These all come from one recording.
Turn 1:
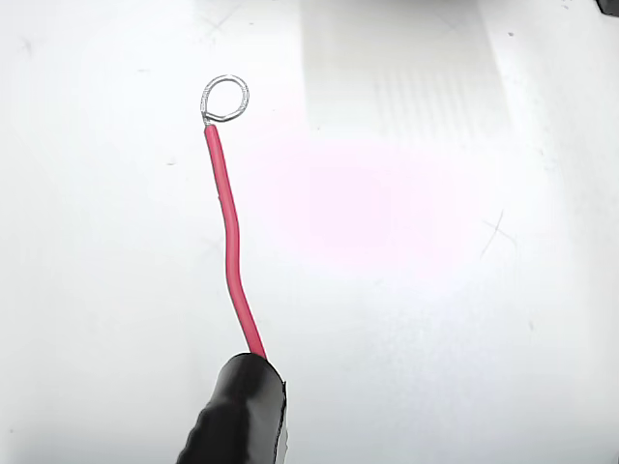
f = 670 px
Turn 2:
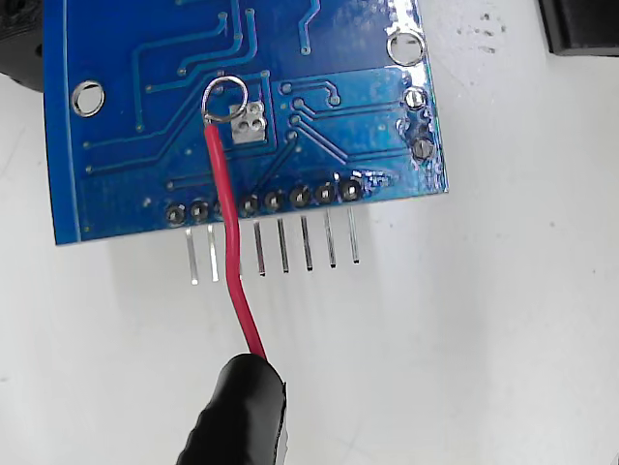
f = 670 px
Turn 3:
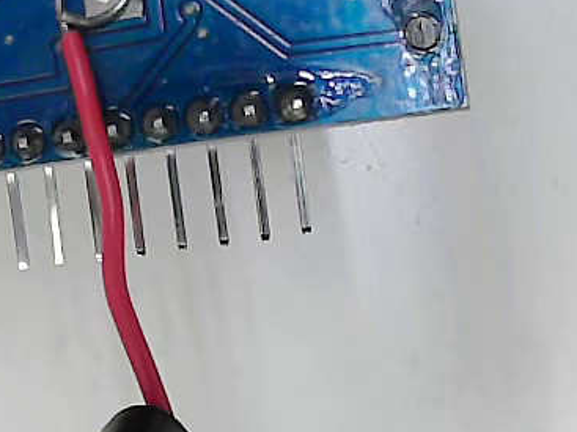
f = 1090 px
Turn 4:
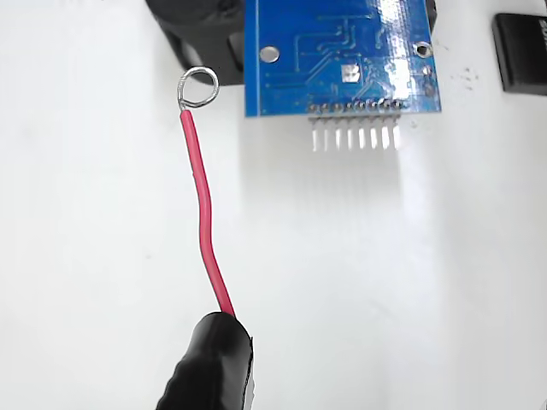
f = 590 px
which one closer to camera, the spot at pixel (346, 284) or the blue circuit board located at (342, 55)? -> blue circuit board located at (342, 55)
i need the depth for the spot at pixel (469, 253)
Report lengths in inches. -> 12.5
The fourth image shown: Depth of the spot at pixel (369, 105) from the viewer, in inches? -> 10.0
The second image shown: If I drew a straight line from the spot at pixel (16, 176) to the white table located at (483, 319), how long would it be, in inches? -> 6.9
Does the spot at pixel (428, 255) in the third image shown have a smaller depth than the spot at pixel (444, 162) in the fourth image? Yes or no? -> yes
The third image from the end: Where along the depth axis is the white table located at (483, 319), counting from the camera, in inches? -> 8.7
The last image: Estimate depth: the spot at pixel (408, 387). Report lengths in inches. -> 12.0
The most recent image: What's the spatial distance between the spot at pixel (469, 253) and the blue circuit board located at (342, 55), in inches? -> 5.3
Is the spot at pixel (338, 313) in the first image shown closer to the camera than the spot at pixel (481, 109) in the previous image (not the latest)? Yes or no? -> no
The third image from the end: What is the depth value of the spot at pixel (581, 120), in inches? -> 8.6
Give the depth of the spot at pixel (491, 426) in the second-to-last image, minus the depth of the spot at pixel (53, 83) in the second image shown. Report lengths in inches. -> 3.1
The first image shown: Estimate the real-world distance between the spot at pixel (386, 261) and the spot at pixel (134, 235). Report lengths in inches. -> 3.9
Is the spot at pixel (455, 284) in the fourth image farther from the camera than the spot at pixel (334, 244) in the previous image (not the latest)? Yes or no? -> yes
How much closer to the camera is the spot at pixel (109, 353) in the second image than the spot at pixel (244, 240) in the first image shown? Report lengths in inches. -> 1.4
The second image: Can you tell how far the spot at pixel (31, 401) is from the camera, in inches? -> 8.7
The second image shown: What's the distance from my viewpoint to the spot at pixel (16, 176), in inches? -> 8.6
